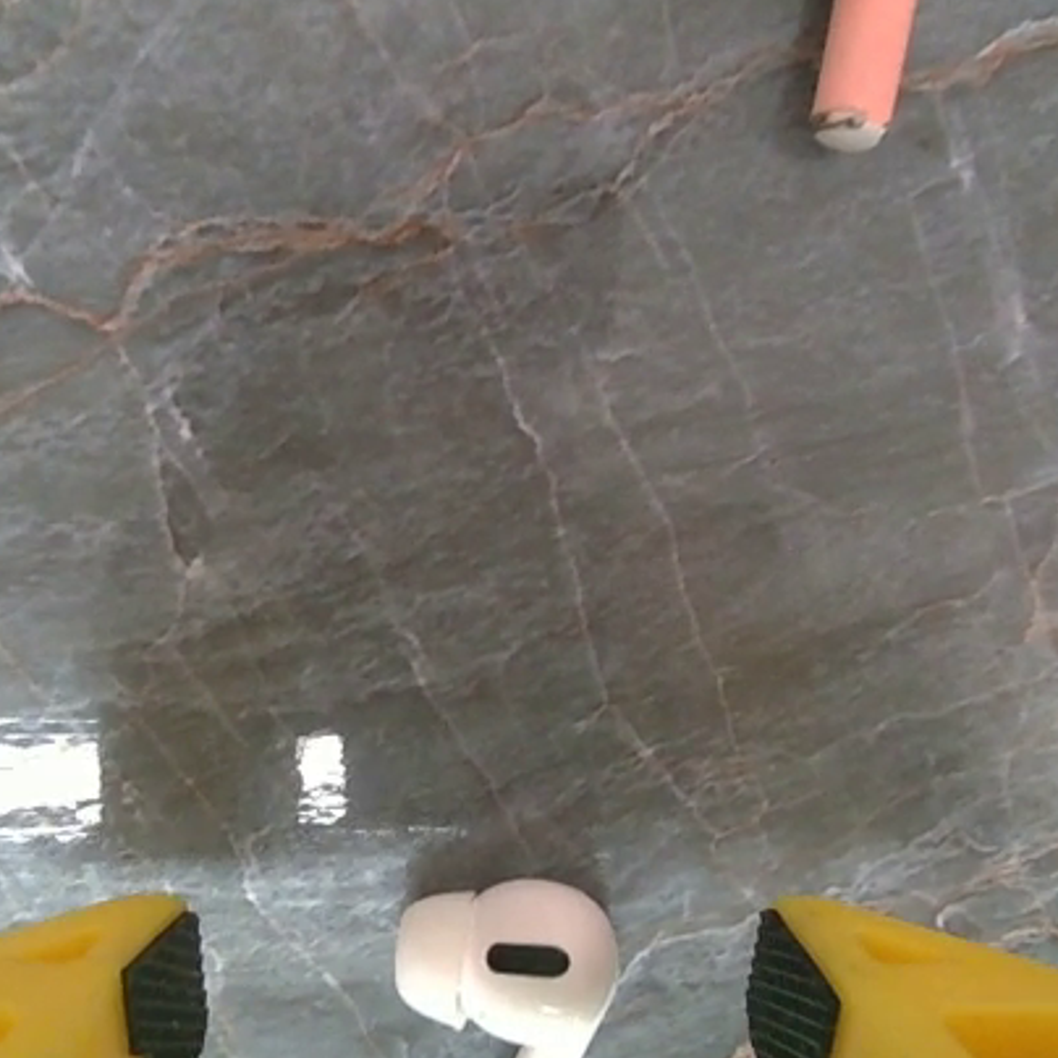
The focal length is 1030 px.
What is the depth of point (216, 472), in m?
0.094
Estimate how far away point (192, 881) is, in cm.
10.7
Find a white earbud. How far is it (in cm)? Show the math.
Pixel: (511, 954)
Opposite edges: (474, 1021), (604, 915)
Apparent span = √((604 - 474)² + (1021 - 915)²) = 168 px
Physical span ≈ 1.6 cm
Distance from the camera = focal length · physical span / apparent span = 1030 · 1.6 / 168 = 9.8 cm
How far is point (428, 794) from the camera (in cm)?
10.4
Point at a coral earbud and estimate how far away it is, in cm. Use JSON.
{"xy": [868, 37], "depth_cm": 7.9}
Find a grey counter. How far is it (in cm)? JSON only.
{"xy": [412, 462], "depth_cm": 9.5}
